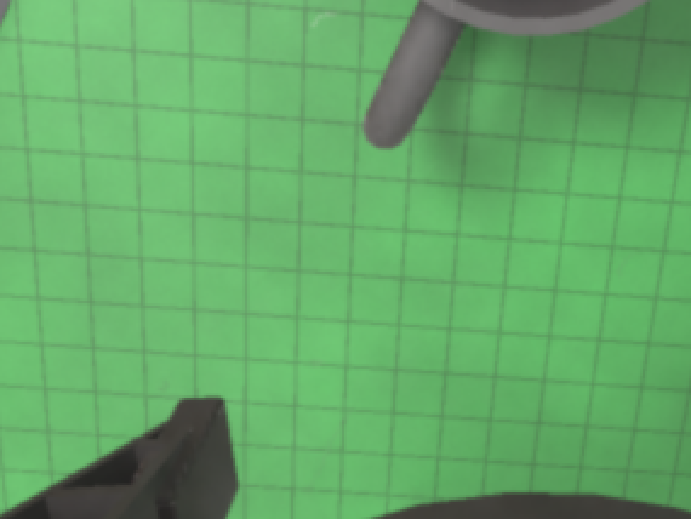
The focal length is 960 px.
Quick one: depth of the point at (x=442, y=207)? -> 0.262 meters.
Say whether the point at (x=677, y=343) is located less than 0.65 meters from the camera that shot this. True or false? -> True.
In this picture, how far from the camera is the point at (x=44, y=69)? -> 0.261 meters.
Distance of the point at (x=272, y=166) relative to the point at (x=677, y=343)? -> 0.126 meters.
Find the distance between the point at (x=272, y=166) and the camera. -> 0.263 meters.
From this vantage point, how far off is the point at (x=59, y=241)? -> 0.280 meters.
